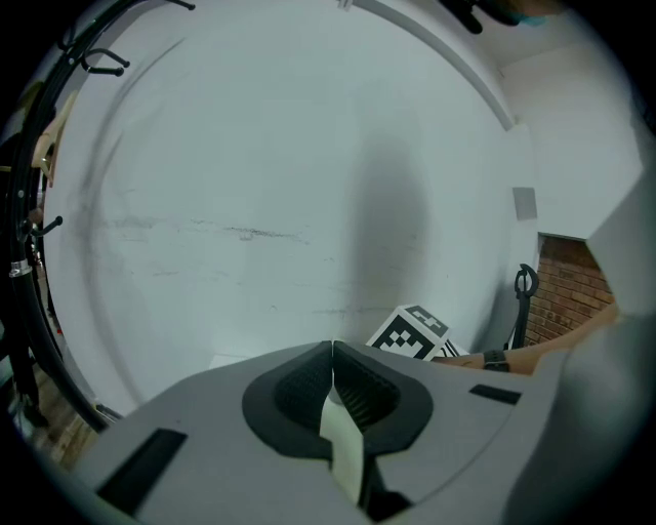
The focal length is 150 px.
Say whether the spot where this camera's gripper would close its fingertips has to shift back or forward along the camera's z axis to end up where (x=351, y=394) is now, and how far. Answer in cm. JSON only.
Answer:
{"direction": "back", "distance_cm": 3.0}

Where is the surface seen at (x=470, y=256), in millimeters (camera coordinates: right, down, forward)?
(554, -25, 483)

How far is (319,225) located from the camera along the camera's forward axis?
302 millimetres

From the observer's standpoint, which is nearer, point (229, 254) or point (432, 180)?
point (229, 254)

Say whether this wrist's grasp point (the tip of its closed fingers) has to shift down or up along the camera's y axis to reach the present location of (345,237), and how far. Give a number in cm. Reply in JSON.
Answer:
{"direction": "up", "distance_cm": 10.8}

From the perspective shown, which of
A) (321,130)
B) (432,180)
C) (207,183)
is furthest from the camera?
(432,180)

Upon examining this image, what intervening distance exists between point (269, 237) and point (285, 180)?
112 millimetres

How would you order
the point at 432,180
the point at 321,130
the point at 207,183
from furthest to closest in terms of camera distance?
1. the point at 432,180
2. the point at 321,130
3. the point at 207,183

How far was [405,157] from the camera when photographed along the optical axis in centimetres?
33.2

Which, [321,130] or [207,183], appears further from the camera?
[321,130]

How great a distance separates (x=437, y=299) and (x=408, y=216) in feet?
0.994

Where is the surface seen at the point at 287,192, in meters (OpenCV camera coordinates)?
(-0.080, -0.135, 0.274)

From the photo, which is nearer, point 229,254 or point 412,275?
point 229,254

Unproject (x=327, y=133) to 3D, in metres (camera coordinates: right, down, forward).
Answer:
(-0.004, -0.274, 0.272)

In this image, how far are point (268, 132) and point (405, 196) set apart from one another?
34.2cm

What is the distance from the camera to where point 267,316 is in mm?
301

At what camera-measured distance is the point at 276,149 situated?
25.2 centimetres

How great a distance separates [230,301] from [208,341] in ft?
0.393

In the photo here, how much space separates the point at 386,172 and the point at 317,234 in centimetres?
22.6

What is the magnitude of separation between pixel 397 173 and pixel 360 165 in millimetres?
103

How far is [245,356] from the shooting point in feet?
0.988

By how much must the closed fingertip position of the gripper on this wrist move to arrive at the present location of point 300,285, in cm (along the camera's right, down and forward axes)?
(-6.6, -0.8, 20.1)

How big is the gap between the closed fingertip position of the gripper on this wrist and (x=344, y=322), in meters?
0.263

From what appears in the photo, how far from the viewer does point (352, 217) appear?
0.319 metres

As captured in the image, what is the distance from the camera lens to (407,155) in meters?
0.332

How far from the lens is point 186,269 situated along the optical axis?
241mm

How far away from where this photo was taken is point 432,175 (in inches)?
14.41
